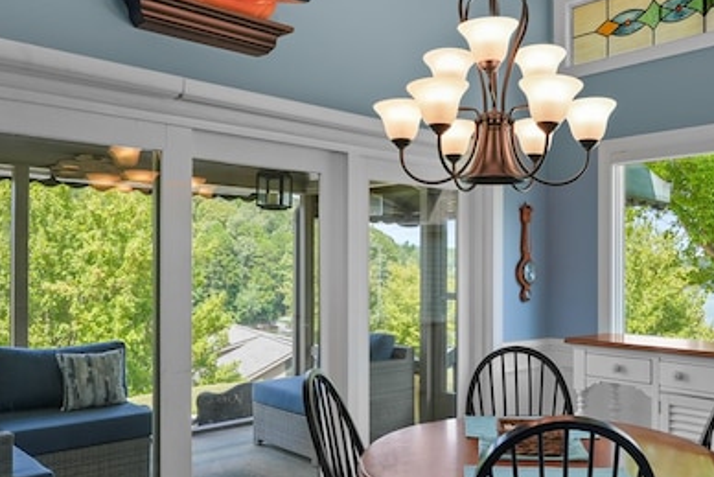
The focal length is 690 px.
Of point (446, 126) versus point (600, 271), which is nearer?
point (446, 126)

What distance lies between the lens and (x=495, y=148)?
214 centimetres

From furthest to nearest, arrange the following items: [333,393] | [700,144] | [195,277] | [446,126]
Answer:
[700,144] → [195,277] → [333,393] → [446,126]

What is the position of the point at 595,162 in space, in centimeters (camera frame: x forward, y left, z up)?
(406, -144, 46)

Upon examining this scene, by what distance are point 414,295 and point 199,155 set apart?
1408mm

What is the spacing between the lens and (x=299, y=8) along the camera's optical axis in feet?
10.5

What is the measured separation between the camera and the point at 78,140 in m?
2.63

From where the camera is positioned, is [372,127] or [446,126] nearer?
[446,126]

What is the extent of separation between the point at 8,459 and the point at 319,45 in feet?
6.84

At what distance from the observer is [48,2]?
2.54 meters

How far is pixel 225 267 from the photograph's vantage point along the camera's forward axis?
3046mm

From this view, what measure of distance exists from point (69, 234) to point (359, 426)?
64.4 inches

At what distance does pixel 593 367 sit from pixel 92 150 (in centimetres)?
257

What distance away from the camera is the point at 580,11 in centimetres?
422

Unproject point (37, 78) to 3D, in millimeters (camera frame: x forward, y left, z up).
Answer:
(2485, 1052, 531)

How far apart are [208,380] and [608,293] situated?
2340mm

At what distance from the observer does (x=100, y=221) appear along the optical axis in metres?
2.71

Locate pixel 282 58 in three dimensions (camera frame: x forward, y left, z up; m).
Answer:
(3.15, 0.32, 0.79)

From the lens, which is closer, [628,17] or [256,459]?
[256,459]

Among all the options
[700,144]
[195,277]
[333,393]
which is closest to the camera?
[333,393]

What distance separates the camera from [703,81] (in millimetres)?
3542

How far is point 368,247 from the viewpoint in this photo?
351 cm

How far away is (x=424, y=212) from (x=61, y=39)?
1.93 metres
